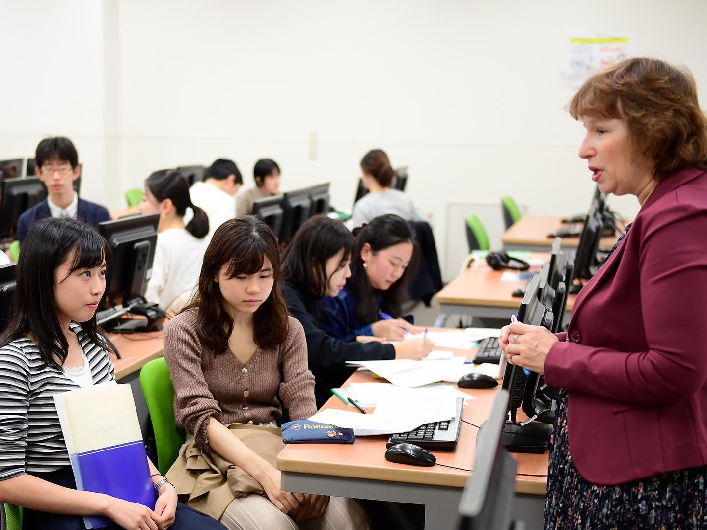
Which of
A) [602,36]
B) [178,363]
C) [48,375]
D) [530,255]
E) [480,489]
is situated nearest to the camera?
[480,489]

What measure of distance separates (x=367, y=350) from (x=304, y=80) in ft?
17.6

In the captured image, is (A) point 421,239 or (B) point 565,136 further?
(B) point 565,136

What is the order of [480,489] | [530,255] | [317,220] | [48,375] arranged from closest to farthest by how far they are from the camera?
1. [480,489]
2. [48,375]
3. [317,220]
4. [530,255]

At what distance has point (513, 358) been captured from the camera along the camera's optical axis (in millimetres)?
1525

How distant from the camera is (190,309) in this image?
2224 mm

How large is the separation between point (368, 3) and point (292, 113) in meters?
1.25

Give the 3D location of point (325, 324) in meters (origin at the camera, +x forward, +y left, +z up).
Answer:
(2.85, 0.10, -0.22)

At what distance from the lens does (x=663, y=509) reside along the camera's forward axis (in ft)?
4.55

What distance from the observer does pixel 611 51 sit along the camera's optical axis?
6989mm

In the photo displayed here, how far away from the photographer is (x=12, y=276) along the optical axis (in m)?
2.32

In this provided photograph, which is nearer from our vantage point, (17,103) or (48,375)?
(48,375)

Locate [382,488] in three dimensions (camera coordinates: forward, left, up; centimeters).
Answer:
(179, -7, -51)

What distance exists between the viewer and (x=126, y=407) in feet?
5.67

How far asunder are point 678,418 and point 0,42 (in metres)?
7.91

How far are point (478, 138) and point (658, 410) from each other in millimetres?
6186

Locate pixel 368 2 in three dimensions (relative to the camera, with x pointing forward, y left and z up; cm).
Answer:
(733, -14, 245)

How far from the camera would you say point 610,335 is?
141 centimetres

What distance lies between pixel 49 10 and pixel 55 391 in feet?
22.1

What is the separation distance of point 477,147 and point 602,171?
6.03m

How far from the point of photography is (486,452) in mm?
856

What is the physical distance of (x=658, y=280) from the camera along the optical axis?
4.22ft
